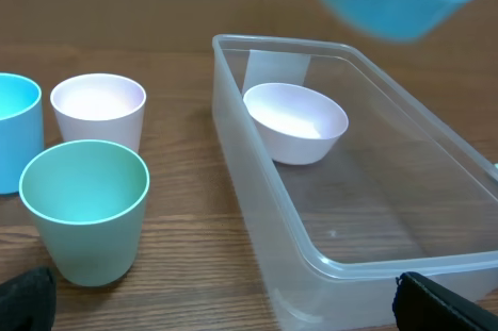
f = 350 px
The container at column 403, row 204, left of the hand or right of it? right
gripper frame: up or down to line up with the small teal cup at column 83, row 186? Move the gripper down.
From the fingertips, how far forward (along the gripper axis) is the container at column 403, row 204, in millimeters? 225 millimeters ahead.
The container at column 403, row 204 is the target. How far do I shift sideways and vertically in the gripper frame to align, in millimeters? It's 178 millimeters right and 122 millimeters down in the gripper's frame.
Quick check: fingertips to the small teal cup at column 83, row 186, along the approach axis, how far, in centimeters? 15.5 centimeters from the fingertips.
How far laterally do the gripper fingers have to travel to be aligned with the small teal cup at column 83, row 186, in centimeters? Just about 10.9 centimeters left.
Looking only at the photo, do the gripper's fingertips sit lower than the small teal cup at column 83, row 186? Yes.
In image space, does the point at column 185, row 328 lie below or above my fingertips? The point at column 185, row 328 appears below the fingertips in the image.
